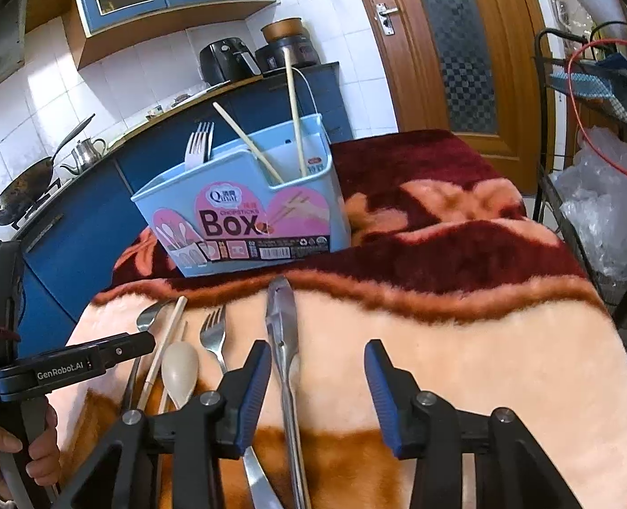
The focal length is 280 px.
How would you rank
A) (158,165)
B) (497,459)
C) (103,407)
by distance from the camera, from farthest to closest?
(158,165) → (103,407) → (497,459)

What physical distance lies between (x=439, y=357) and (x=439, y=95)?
1348 millimetres

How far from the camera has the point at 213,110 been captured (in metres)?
0.814

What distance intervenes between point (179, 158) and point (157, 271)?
22.61 inches

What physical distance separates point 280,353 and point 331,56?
1.622 meters

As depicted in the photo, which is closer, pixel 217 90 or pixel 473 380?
pixel 473 380

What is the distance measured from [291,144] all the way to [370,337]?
17.8cm

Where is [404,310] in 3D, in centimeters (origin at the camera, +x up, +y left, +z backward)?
(-3.4, -5.6, -16.1)

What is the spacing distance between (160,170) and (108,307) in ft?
1.903

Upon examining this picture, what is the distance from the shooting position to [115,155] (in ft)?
1.939

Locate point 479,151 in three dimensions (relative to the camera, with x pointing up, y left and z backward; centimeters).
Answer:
(53.5, -82.3, -112.5)

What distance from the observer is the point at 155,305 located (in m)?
0.234

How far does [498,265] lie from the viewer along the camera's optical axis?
0.161m

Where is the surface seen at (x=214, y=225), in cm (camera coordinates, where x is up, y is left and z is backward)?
(2.6, 8.4, -22.4)

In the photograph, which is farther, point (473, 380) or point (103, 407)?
point (103, 407)

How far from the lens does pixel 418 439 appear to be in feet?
0.195

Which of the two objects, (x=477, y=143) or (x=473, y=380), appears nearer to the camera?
(x=473, y=380)

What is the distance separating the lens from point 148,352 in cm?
18.2

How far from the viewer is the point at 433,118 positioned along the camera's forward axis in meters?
1.151

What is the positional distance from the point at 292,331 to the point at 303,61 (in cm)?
145.6

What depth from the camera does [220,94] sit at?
2.665 feet

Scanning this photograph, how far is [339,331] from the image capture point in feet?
0.537

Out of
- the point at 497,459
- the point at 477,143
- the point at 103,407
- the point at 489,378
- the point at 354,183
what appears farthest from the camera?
the point at 477,143
